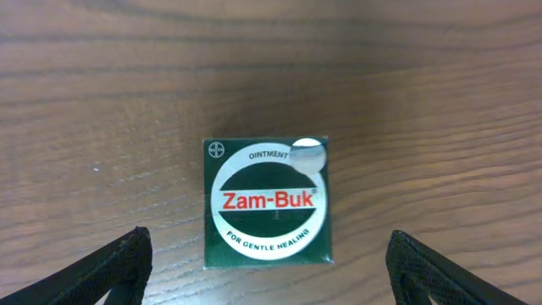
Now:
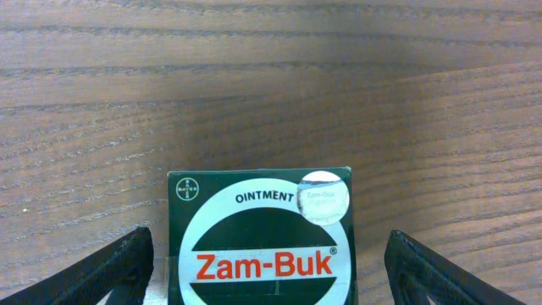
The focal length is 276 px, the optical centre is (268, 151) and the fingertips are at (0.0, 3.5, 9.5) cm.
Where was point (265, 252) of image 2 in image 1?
[268, 191]
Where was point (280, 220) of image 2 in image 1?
[279, 170]
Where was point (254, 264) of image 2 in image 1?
[261, 199]
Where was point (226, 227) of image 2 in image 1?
[242, 175]
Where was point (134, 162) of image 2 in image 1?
[173, 136]
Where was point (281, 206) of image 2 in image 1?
[279, 161]
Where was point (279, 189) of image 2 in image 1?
[278, 150]
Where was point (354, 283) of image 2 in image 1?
[328, 212]
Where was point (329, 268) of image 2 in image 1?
[311, 202]
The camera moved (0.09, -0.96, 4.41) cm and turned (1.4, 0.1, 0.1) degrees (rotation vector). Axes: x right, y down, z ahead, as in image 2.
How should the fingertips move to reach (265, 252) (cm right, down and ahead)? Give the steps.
In image 1: (268, 191)
Lens distortion: small
With the camera's turn undone = (268, 191) rotated by (-1.4, -0.1, -0.1) degrees = (268, 198)
Shift in y = 198 - 252 = -54 px
Pixels from centre = 198 - 151 = 47 px
Depth = (focal length * move down - pixels from centre * move ahead) / shift = (276 * (-0.96) - 47 * 4.41) / (-54) = (-264.96 - 207.27) / (-54) = -472.23 / (-54) = 8.7 cm
Right of the camera = (x - centre x) * depth / focal length = (265 - 268) * 8.7 / 276 = -0.1 cm
Down from the camera = (y - centre y) * depth / focal length = (252 - 151) * 8.7 / 276 = 3.2 cm
From the fingertips = (right, down, depth) - fingertips = (-0.1, 3.2, 8.7) - (0.0, 3.5, 9.5) = (-0.1, -0.3, -0.8) cm
Between the fingers? yes
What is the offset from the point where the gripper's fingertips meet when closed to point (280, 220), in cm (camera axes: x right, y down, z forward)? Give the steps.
In image 1: (279, 170)
Lens distortion: small
With the camera's turn undone = (279, 170) rotated by (-1.4, -0.1, -0.1) degrees = (279, 177)
Shift in y = 177 - 220 = -43 px
Pixels from centre = 177 - 151 = 26 px
Depth = (focal length * move down - pixels from centre * move ahead) / shift = (276 * (-0.96) - 26 * 4.41) / (-43) = (-264.96 - 114.66) / (-43) = -379.62 / (-43) = 8.8 cm
Right of the camera = (x - centre x) * depth / focal length = (280 - 268) * 8.8 / 276 = 0.4 cm
Down from the camera = (y - centre y) * depth / focal length = (220 - 151) * 8.8 / 276 = 2.2 cm
From the fingertips = (right, down, depth) - fingertips = (0.4, 2.2, 8.8) - (0.0, 3.5, 9.5) = (0.4, -1.3, -0.7) cm
Between the fingers? maybe
